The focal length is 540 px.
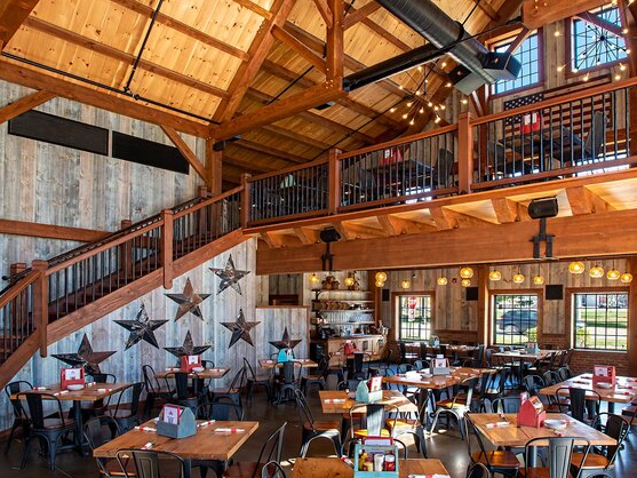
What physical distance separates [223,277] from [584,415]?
6.67 metres

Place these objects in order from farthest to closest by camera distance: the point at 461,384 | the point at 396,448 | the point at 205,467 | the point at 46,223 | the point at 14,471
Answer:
1. the point at 46,223
2. the point at 461,384
3. the point at 14,471
4. the point at 205,467
5. the point at 396,448

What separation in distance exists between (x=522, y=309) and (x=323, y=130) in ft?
24.2

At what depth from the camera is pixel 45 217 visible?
9602 mm

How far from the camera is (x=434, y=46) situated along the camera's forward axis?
881 cm

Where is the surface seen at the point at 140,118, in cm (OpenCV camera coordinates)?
(-349, -237, 1080)

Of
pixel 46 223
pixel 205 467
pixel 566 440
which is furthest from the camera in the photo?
pixel 46 223

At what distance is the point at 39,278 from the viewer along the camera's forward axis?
7.50 m

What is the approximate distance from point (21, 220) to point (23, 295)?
2166 millimetres

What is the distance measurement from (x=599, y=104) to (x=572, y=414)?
7.83 m

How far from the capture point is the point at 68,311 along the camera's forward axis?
8.46 metres

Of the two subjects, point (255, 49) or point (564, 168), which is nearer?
point (564, 168)

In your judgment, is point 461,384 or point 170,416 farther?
point 461,384

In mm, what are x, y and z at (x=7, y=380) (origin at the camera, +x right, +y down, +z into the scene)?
(-3991, 1820, 7151)

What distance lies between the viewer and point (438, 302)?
1596 centimetres

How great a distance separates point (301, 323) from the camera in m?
12.1

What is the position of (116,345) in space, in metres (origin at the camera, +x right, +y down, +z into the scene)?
(-3.28, 1.74, 8.94)

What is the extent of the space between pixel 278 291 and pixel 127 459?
37.6 ft

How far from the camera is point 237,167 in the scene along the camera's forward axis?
15858mm

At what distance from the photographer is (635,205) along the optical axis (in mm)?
7067

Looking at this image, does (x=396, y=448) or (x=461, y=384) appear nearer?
(x=396, y=448)

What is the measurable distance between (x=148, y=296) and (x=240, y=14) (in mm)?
5404

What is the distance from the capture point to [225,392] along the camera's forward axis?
836cm
